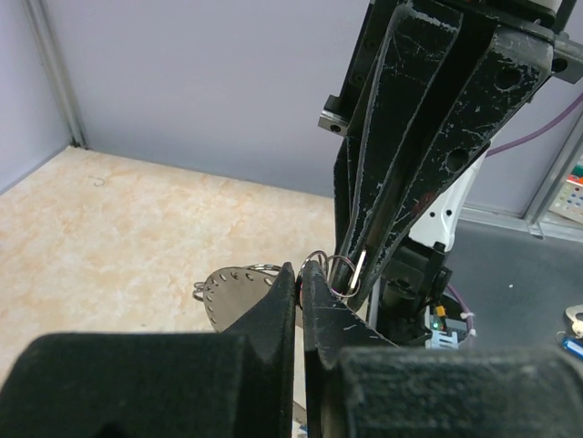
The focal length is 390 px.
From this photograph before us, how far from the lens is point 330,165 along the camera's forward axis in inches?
32.53

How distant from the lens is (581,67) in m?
0.13

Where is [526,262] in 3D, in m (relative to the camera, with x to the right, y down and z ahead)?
(0.419, 0.077, 0.685)

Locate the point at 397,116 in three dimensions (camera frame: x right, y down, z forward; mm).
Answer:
(39, -37, 143)

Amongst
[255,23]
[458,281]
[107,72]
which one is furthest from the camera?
[107,72]

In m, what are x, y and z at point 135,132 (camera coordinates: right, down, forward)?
(-0.353, -0.195, 0.897)

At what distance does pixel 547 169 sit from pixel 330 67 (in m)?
0.45

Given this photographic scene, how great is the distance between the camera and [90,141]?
94.8cm

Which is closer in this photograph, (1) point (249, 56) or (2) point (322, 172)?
(1) point (249, 56)

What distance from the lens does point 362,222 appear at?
0.16 metres

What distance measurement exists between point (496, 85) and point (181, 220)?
657 mm

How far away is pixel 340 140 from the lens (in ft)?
2.56

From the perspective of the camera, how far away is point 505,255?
27.31 inches

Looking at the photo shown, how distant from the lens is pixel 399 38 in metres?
0.13

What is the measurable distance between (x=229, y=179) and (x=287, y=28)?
316 millimetres

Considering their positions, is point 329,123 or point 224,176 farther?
point 224,176

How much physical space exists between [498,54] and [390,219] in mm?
69

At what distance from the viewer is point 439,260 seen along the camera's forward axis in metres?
0.47

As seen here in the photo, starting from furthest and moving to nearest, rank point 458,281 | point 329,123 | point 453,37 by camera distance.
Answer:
point 458,281 → point 329,123 → point 453,37

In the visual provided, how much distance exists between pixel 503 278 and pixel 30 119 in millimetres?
959

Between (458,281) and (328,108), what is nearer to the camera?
(328,108)

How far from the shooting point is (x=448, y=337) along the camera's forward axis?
0.56m

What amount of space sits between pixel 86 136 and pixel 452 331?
888 mm
